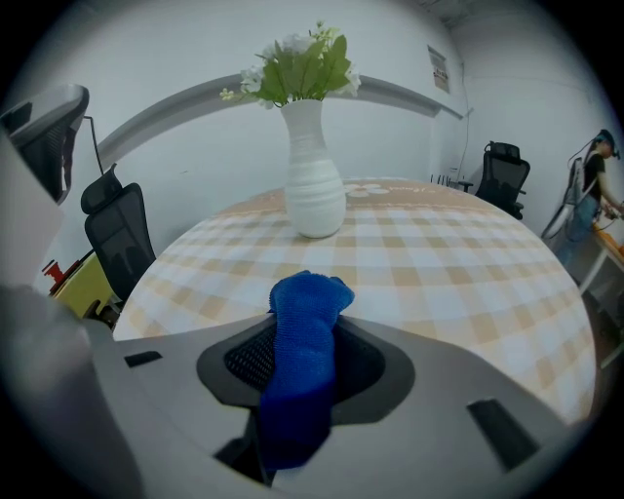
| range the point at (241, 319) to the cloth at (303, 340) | 0.096 m. |
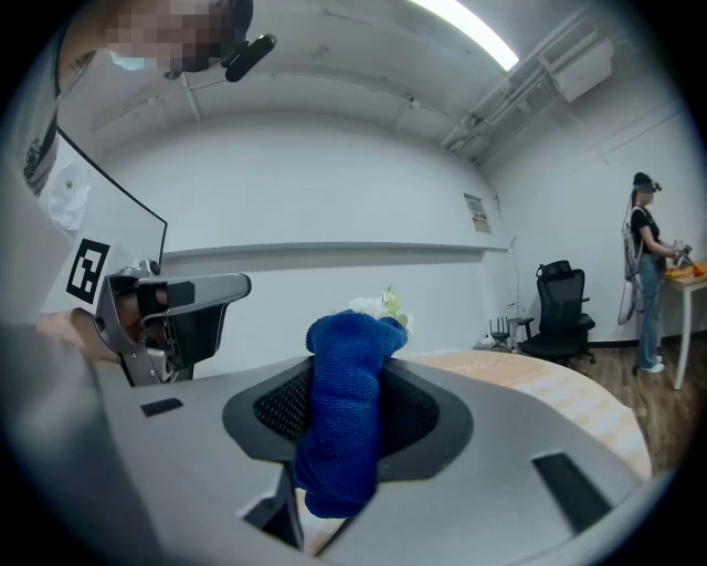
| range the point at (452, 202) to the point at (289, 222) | 1.734 m. |
